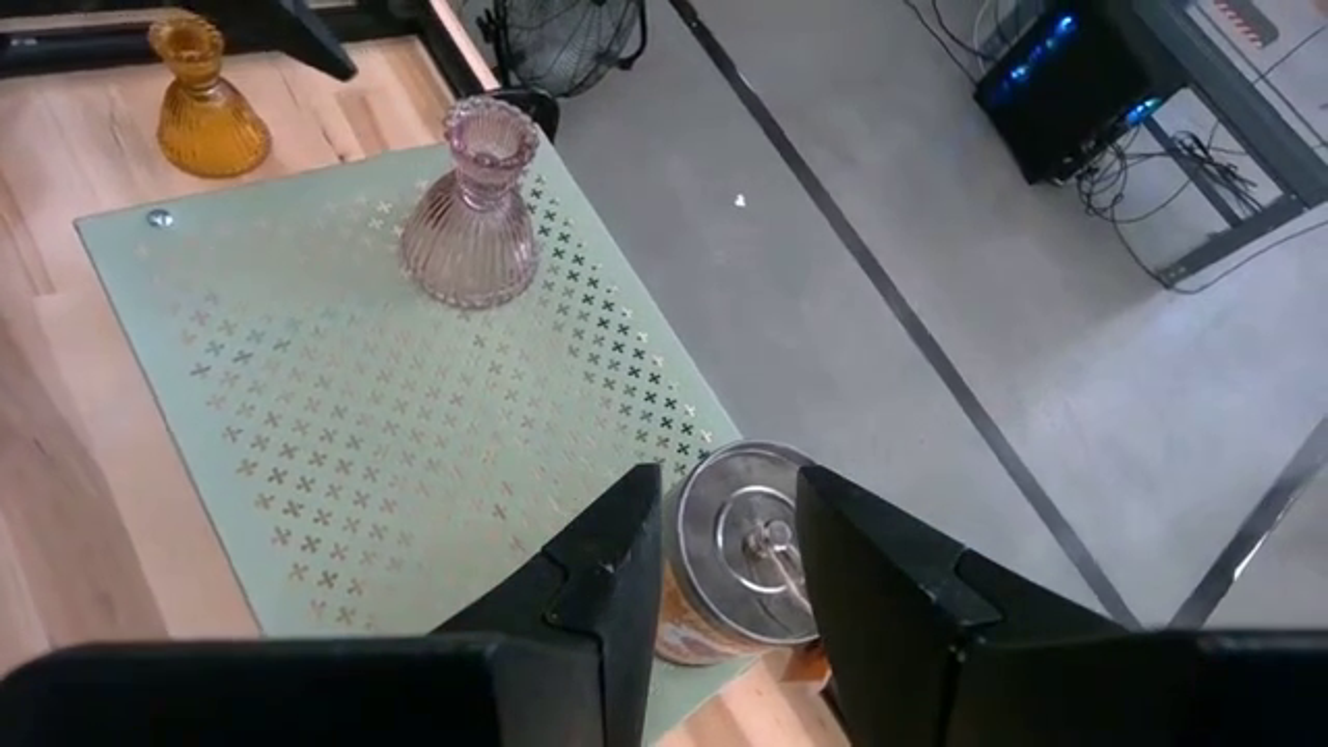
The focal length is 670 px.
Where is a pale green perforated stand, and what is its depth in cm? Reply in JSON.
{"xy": [403, 428], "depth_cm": 30.1}
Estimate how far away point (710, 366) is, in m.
1.61
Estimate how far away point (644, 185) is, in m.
1.79
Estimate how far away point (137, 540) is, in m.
0.37
